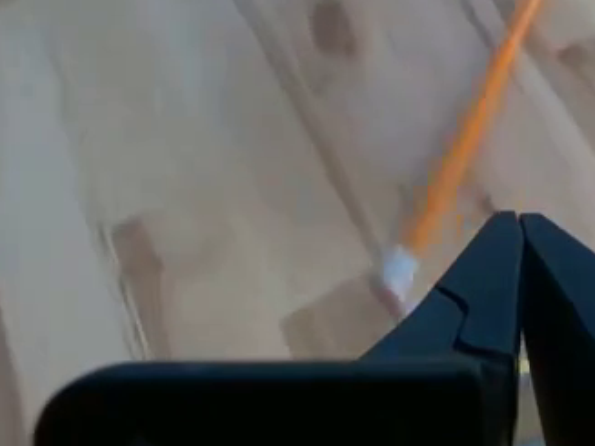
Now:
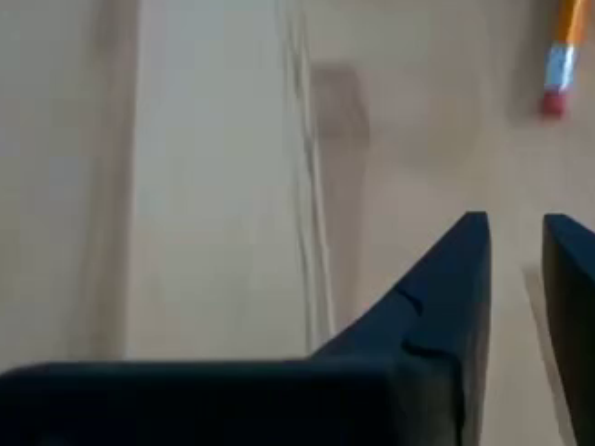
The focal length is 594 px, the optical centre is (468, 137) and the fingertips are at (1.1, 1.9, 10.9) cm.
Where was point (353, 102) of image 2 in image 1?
[145, 244]
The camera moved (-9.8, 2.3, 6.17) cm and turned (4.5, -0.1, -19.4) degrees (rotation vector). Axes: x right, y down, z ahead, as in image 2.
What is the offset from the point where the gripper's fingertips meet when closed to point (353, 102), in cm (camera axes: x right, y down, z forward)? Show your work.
In image 1: (145, 244)
Lens distortion: small
Corrected for the turn = (145, 244) rotated by (-4.5, 0.1, 19.4) degrees = (118, 177)
Parallax in x = 118 - 353 = -235 px
Pixels from centre = 118 - 468 = -350 px
Depth = (focal length * move right - pixels from centre * move ahead) / parallax = (594 * (-9.8) - (-350) * 6.17) / (-235) = (-5821.2 - (-2159.5)) / (-235) = -3661.7 / (-235) = 15.6 cm
Right of the camera = (x - centre x) * depth / focal length = (353 - 468) * 15.6 / 594 = -3.0 cm
Down from the camera = (y - centre y) * depth / focal length = (102 - 137) * 15.6 / 594 = -0.9 cm
From the fingertips = (right, down, depth) - fingertips = (-3.0, -0.9, 15.6) - (1.1, 1.9, 10.9) = (-4.1, -2.8, 4.7) cm
Would the fingertips close on that exact spot? no
